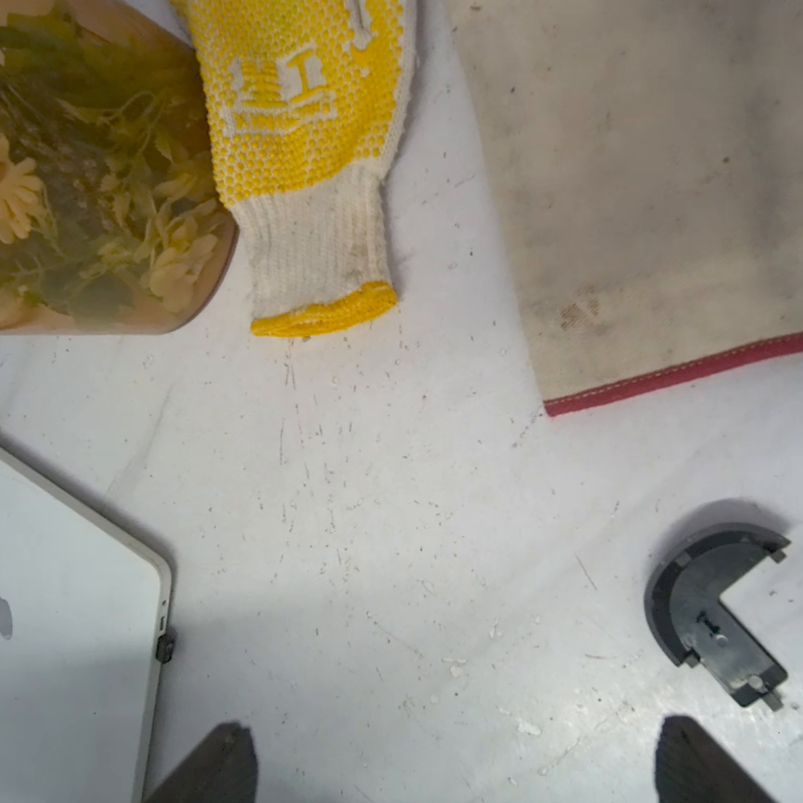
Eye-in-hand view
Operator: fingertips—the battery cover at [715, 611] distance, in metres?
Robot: 0.129 metres
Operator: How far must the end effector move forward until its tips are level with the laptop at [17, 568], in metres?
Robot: 0.232 metres
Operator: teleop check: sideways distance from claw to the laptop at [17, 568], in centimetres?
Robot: left: 29.7 centimetres
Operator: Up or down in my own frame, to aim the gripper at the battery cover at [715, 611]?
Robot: down
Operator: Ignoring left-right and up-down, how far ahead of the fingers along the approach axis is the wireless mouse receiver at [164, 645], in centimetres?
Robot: 16.8 centimetres
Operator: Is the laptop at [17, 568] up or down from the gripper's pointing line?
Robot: down
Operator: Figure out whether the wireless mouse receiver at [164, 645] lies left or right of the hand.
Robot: left
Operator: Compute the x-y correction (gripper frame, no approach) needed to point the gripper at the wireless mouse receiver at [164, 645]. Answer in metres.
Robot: left: 0.166 metres and down: 0.153 metres
